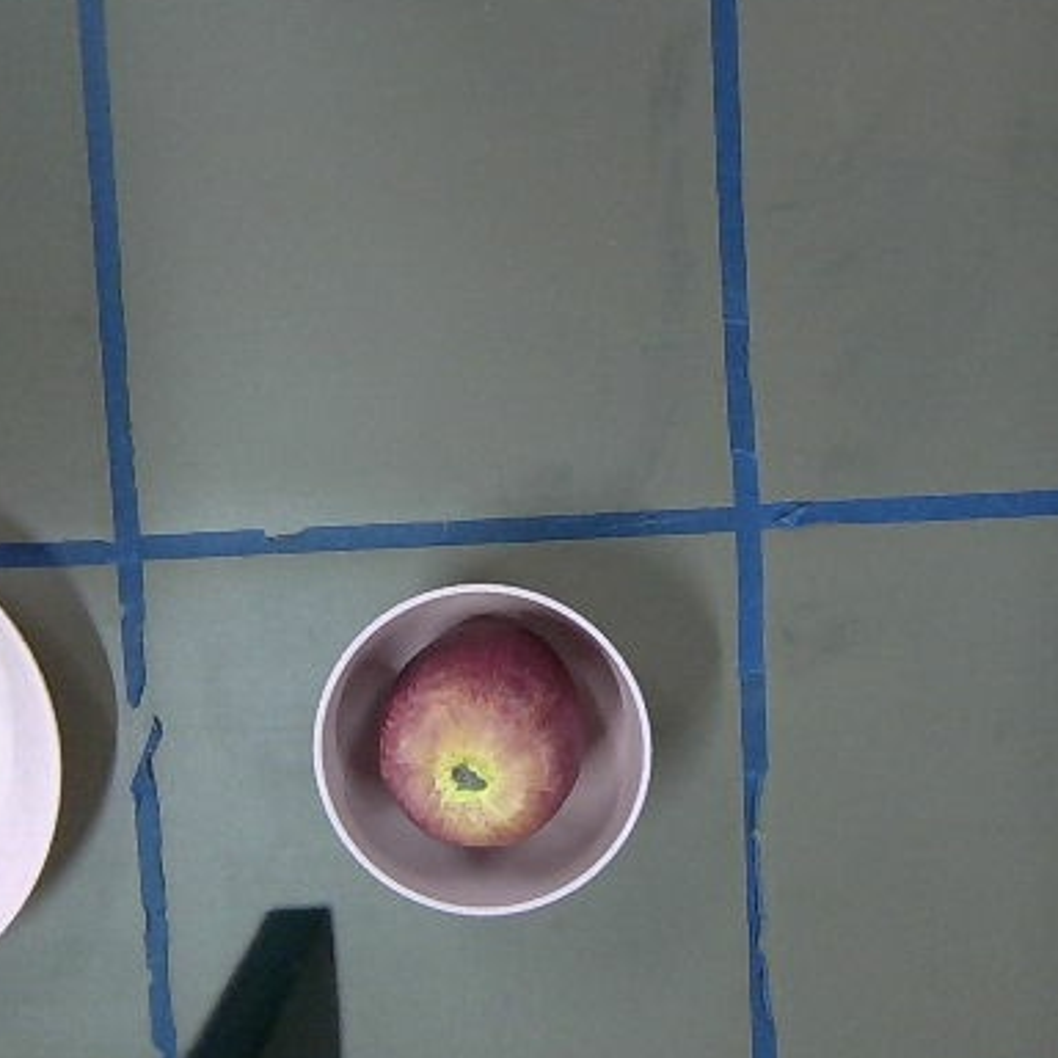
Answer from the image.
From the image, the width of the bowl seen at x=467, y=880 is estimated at 120 mm.
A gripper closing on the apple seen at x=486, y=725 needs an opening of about 74 mm.
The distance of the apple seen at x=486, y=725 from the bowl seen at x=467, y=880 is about 73 mm.
